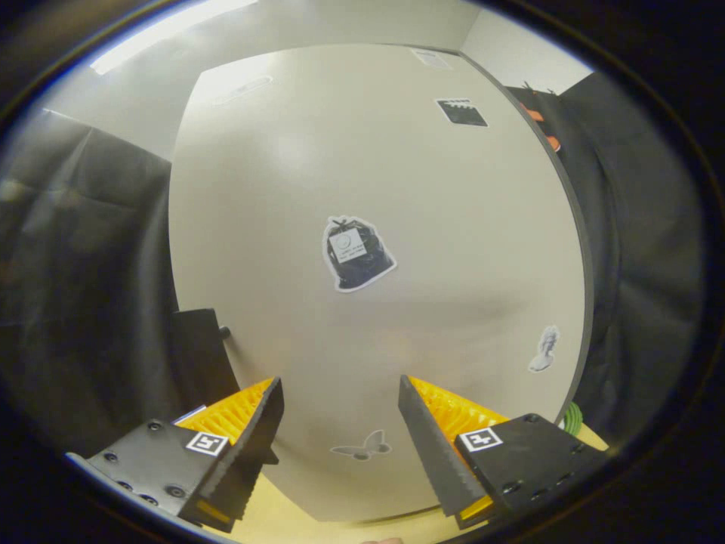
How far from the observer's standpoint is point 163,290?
21.39 inches

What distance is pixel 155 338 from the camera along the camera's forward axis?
47.6 cm

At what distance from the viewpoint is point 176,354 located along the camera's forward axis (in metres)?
0.53

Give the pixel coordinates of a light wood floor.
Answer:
(287, 521)

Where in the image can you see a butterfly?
(362, 445)

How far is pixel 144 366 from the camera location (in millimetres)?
410

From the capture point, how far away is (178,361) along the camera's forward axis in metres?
0.53

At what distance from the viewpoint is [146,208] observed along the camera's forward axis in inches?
19.53

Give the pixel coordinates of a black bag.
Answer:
(356, 253)

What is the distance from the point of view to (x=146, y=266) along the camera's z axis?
19.56 inches

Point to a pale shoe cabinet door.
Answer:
(377,227)

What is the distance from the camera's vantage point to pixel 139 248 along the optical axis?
1.559ft
